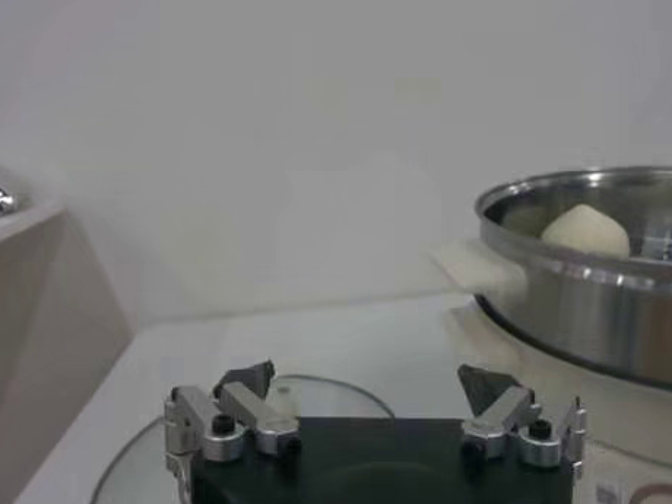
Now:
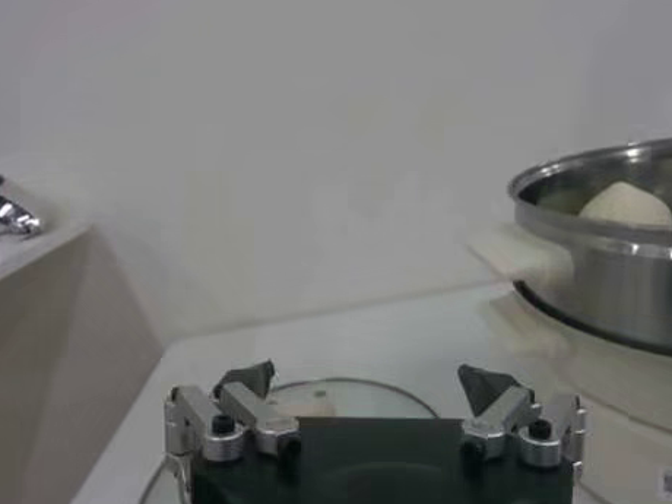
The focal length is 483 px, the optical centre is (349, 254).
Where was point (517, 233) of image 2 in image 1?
[479, 248]
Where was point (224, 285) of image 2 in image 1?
[197, 276]
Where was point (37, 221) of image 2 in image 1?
[10, 199]
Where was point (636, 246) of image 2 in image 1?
[587, 270]
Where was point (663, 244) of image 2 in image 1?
[612, 271]
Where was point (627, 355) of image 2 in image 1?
[570, 372]
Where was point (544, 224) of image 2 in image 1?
[505, 242]
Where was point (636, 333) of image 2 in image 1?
[579, 352]
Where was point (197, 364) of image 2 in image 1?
[165, 352]
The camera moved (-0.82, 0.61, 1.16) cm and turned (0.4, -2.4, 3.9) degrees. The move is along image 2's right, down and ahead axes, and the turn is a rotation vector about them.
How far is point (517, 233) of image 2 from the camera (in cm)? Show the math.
In image 1: (479, 248)
Lens distortion: small
With the camera's turn undone = (479, 248) rotated by (-0.4, 2.4, -3.9) degrees = (500, 242)
Shift in x = 500 - 517 = -17 px
Pixels from centre = 500 - 349 = 151 px
Depth = (focal length * move right - pixels from centre * move ahead) / shift = (483 * (-0.82) - 151 * 1.16) / (-17) = (-396.06 - 175.16) / (-17) = -571.22 / (-17) = 33.6 cm
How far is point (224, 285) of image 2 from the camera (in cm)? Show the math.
In image 1: (197, 276)
Lens distortion: small
With the camera's turn undone = (197, 276) rotated by (-0.4, 2.4, -3.9) degrees = (221, 289)
Shift in y = 289 - 285 = 4 px, too small to triangulate
Depth ≈ 70.7 cm
